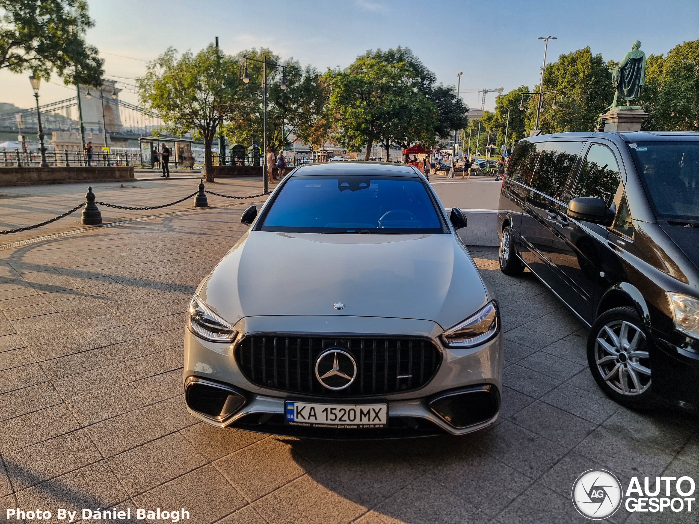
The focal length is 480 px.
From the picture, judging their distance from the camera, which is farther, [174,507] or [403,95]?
[403,95]

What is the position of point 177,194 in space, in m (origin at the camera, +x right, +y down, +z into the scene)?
(-6.86, -2.67, 19.27)

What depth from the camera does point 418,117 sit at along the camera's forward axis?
29.2 m

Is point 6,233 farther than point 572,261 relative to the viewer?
Yes

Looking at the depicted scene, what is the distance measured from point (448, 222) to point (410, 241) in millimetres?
582

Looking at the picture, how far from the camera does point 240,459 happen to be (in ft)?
9.10

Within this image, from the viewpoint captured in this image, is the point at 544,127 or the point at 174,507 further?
the point at 544,127

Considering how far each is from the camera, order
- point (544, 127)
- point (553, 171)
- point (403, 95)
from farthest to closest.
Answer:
point (544, 127)
point (403, 95)
point (553, 171)

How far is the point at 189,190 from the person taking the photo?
71.7 feet

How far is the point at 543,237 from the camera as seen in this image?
5340 millimetres

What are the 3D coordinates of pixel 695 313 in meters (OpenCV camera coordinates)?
(2.00, 0.30, 2.79)

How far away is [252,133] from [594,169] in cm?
3216

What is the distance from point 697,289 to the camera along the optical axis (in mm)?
2818

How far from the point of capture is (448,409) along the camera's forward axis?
8.27 ft

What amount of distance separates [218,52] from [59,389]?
24504 mm

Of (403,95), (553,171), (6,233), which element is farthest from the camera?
(403,95)

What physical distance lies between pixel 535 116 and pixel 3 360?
2486 inches

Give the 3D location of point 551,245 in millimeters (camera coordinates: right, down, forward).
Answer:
(2116, -170, 5062)

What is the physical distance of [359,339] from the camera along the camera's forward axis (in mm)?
2451

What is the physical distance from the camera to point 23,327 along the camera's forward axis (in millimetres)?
4762

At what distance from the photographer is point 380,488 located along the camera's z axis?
2.54 meters

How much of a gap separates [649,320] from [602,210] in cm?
107

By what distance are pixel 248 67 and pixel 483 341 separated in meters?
30.0
